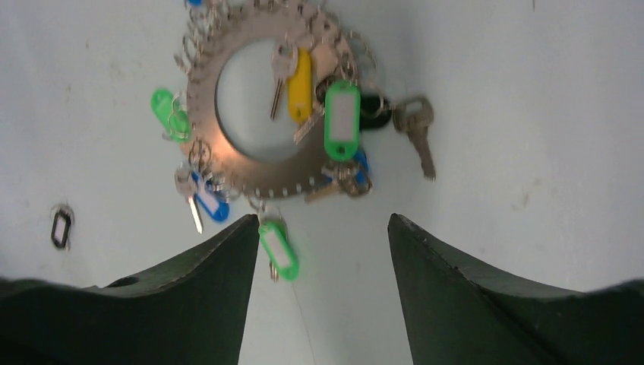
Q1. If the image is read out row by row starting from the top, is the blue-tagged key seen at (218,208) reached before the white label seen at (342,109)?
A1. No.

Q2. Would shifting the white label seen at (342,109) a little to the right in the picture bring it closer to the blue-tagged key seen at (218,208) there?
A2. No.

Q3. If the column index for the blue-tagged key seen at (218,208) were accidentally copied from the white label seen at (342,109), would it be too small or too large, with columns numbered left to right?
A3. Too large.

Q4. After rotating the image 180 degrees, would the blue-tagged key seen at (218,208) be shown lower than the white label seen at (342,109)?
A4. No.

